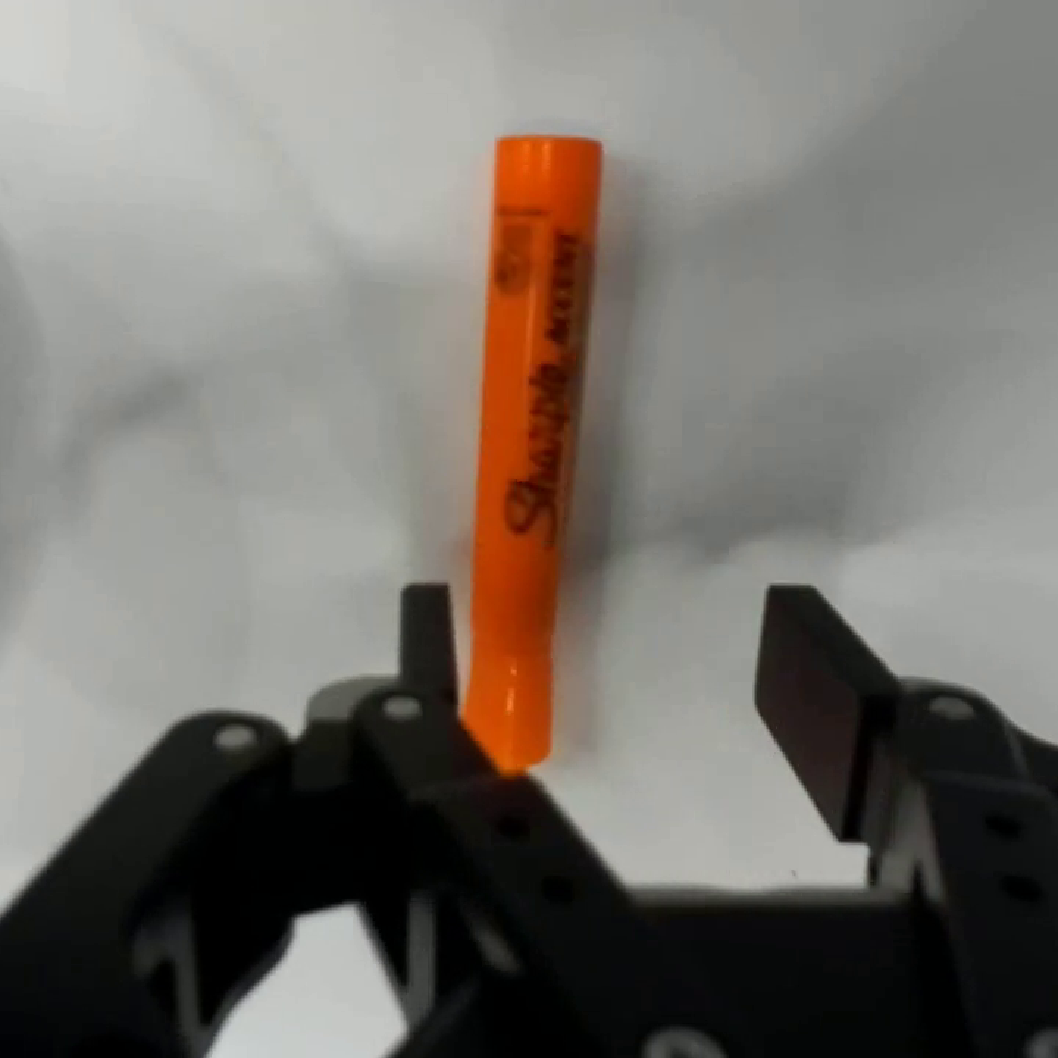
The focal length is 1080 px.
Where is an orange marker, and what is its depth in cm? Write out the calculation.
Pixel: (535, 443)
Edge pixels: (478, 451), (573, 457)
Span in the image = √((573 − 478)² + (457 − 451)²) = 95 px
Actual span ≈ 1.7 cm
Depth = focal length × actual span / span in the image = 1080 × 1.7 / 95 = 19.3 cm
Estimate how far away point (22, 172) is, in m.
0.217
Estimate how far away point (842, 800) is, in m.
0.137
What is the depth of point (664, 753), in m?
0.222
